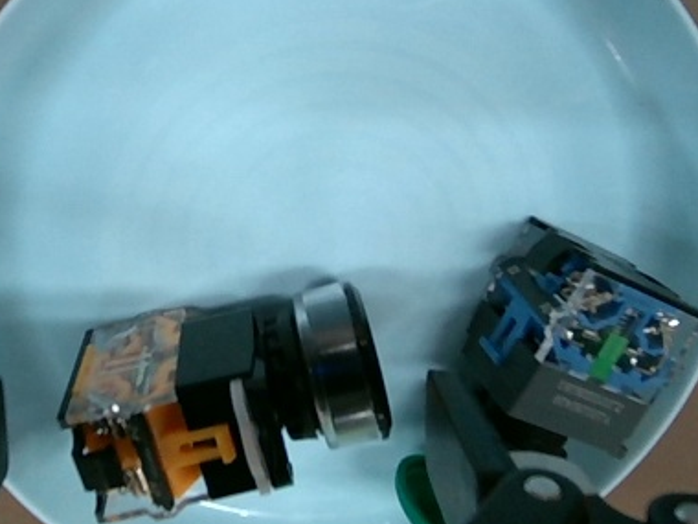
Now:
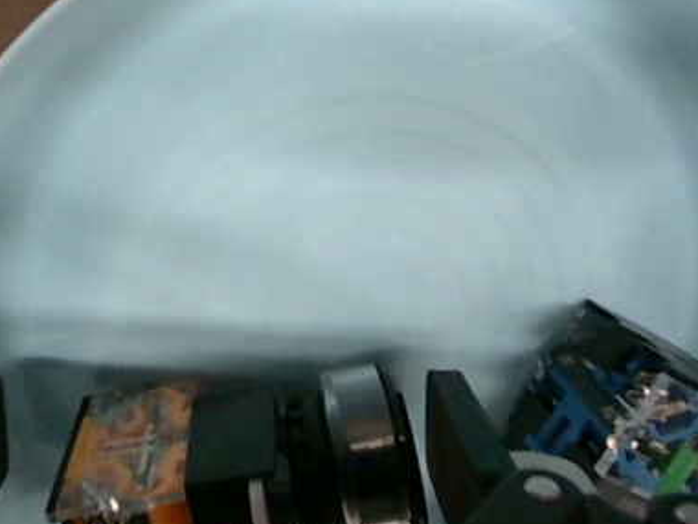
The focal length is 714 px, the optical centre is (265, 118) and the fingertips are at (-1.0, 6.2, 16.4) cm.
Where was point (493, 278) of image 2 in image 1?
[444, 202]
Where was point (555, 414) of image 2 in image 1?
[504, 317]
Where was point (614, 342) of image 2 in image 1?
[550, 248]
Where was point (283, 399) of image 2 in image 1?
[261, 317]
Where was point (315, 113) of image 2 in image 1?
[270, 63]
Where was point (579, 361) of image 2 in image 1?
[524, 269]
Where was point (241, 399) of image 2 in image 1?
[224, 318]
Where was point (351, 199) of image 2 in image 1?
[310, 139]
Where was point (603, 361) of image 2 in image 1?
[541, 265]
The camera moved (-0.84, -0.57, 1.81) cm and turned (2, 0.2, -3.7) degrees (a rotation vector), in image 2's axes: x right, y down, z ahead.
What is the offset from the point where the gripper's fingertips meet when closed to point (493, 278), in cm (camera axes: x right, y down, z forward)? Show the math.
Same point in image 1: (444, 202)
Lens distortion: small
Without the rotation = (444, 202) rotated by (-2, -0.2, 3.7) degrees = (436, 239)
Parallax in x = 436 - 493 = -57 px
Pixels from centre = 436 - 265 = 171 px
Depth = (focal length * move right - pixels from centre * move ahead) / parallax = (714 * (-0.84) - 171 * 1.81) / (-57) = (-599.76 - 309.51) / (-57) = -909.27 / (-57) = 16.0 cm
Right of the camera = (x - centre x) * depth / focal length = (493 - 265) * 16.0 / 714 = 5.1 cm
Down from the camera = (y - centre y) * depth / focal length = (278 - 118) * 16.0 / 714 = 3.6 cm
From the fingertips = (right, down, depth) - fingertips = (5.1, 3.6, 16.0) - (-1.0, 6.2, 16.4) = (6.1, -2.6, -0.4) cm
Would closing now pinch that exact spot? no
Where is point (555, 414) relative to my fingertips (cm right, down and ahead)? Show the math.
Same point in image 1: (504, 317)
Lens distortion: small
Without the rotation = (504, 317) rotated by (-2, -0.2, 3.7) degrees = (490, 359)
Parallax in x = 490 - 555 = -65 px
Pixels from centre = 490 - 265 = 225 px
Depth = (focal length * move right - pixels from centre * move ahead) / parallax = (714 * (-0.84) - 225 * 1.81) / (-65) = (-599.76 - 407.25) / (-65) = -1007.01 / (-65) = 15.5 cm
Right of the camera = (x - centre x) * depth / focal length = (555 - 265) * 15.5 / 714 = 6.3 cm
Down from the camera = (y - centre y) * depth / focal length = (414 - 118) * 15.5 / 714 = 6.4 cm
From the fingertips = (right, down, depth) - fingertips = (6.3, 6.4, 15.5) - (-1.0, 6.2, 16.4) = (7.3, 0.2, -0.9) cm
Would closing now pinch that exact spot? no
